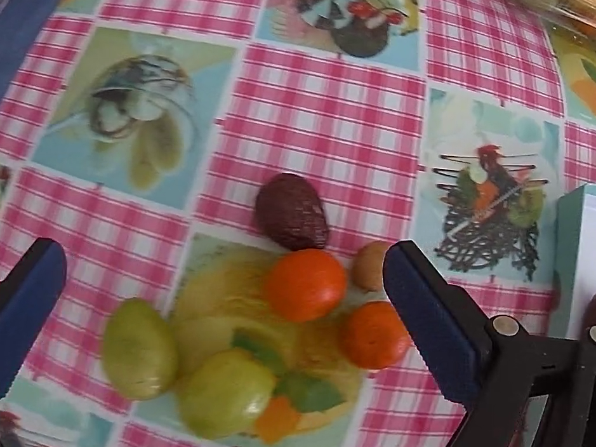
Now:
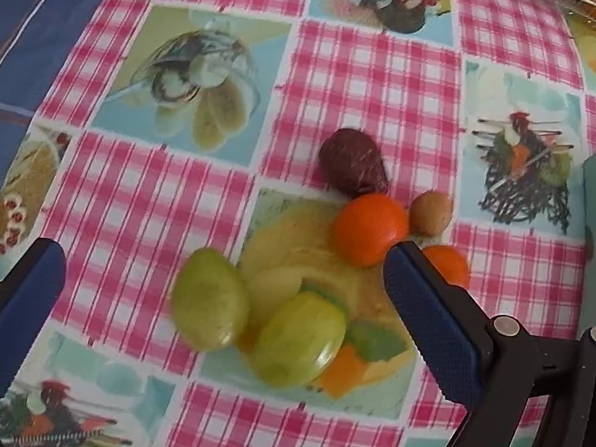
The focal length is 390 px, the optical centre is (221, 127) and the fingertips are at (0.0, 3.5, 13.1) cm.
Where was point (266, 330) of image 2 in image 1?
[190, 386]
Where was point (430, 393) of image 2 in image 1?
[369, 442]
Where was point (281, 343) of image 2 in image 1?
[204, 400]
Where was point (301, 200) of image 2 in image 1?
[236, 248]
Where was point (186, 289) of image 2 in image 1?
[113, 340]
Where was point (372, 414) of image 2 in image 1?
out of view
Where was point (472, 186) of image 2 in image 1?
[428, 231]
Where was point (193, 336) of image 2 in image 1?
[120, 386]
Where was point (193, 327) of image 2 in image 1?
[119, 379]
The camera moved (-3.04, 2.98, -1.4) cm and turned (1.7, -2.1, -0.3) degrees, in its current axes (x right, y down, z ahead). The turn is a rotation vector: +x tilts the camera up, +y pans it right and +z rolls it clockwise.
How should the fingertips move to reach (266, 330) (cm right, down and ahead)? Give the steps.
Same point in image 1: (190, 386)
Lens distortion: too large to triangulate
Estimated depth ~ 16.3 cm
Right of the camera ~ 2.1 cm
Down from the camera ~ 9.4 cm
Offset = (right, down, depth) - fingertips = (2.1, 9.4, 16.3) - (0.0, 3.5, 13.1) = (2.1, 5.9, 3.2) cm
Between the fingers? no
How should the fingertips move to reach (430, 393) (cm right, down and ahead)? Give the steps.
Same point in image 1: (369, 442)
Lens distortion: too large to triangulate
Estimated depth ~ 15.5 cm
Right of the camera ~ 11.5 cm
Down from the camera ~ 14.6 cm
Offset = (right, down, depth) - fingertips = (11.5, 14.6, 15.5) - (0.0, 3.5, 13.1) = (11.5, 11.1, 2.4) cm
Between the fingers? no
